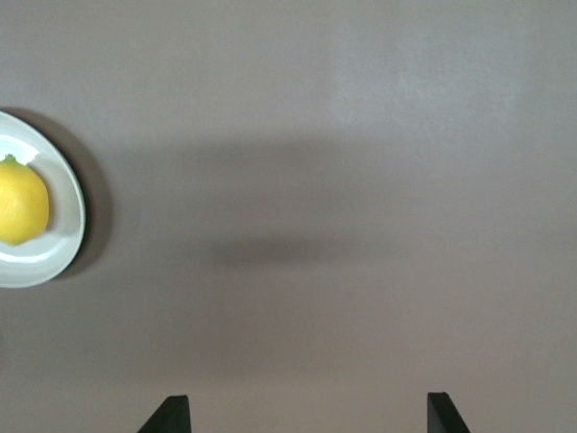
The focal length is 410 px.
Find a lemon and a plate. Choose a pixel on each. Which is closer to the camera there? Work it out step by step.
Lemon: at (24, 195), depth ~ 41.1 cm
Plate: at (35, 261), depth ~ 47.0 cm
Comparison: 41.1 < 47.0
Closer: lemon
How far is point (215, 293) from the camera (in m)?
0.486
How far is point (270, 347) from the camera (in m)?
0.506
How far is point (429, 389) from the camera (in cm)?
51.6
